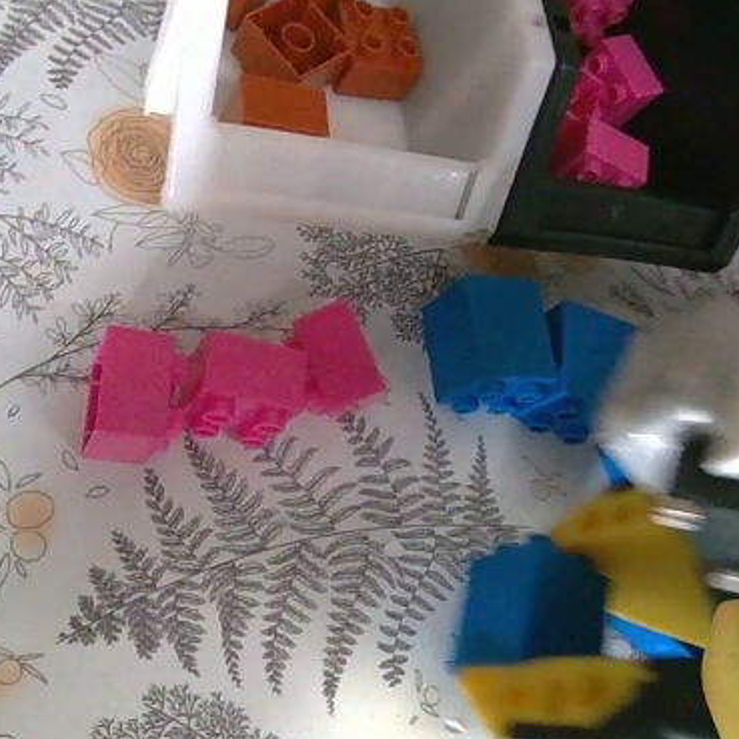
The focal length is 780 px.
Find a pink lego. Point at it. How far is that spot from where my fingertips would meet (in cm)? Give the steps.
Where the fingertips would meet: pixel (316, 649), depth ≈ 9.4 cm
Pink lego: pixel (345, 381), depth ≈ 24.0 cm
Forward = object depth − fingertip depth = 24.0 − 9.4 = 14.6 cm
Right of the fingertips ≈ 1.2 cm
Down from the fingertips ≈ -2.9 cm
Straight-line distance = √(forward² + right² + down²) = √(14.6² + 1.2² + (-2.9)²) = 14.9 cm
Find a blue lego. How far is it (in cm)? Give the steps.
Location: (537, 597)
Edges: (465, 599), (603, 599)
Size in pixels = 603 − 465 = 138 px
Physical size ≈ 4.1 cm
Distance from the camera = focal length × physical size / size in pixels = 780 × 4.1 / 138 = 23.2 cm
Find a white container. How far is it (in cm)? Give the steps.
Location: (425, 163)
Edges: (155, 60), (553, 60)
Size in pixels = 553 − 155 = 398 px
Physical size ≈ 13.1 cm
Distance from the camera = focal length × physical size / size in pixels = 780 × 13.1 / 398 = 25.7 cm
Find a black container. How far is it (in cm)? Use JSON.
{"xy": [723, 123], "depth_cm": 32.2}
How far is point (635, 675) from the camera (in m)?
0.179
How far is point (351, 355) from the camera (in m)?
0.242
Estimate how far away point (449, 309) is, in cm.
28.0
